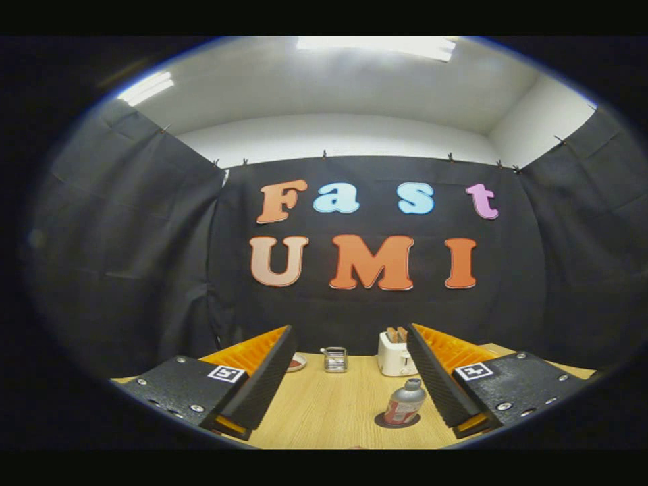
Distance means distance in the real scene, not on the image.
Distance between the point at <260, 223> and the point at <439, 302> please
The segment joining the point at <260, 223> and the point at <439, 302> has a length of 832mm.
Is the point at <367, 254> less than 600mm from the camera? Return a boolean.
False
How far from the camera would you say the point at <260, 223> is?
The point at <260, 223> appears at a camera distance of 952mm.
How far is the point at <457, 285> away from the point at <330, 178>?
The actual distance between the point at <457, 285> and the point at <330, 178> is close to 747mm.
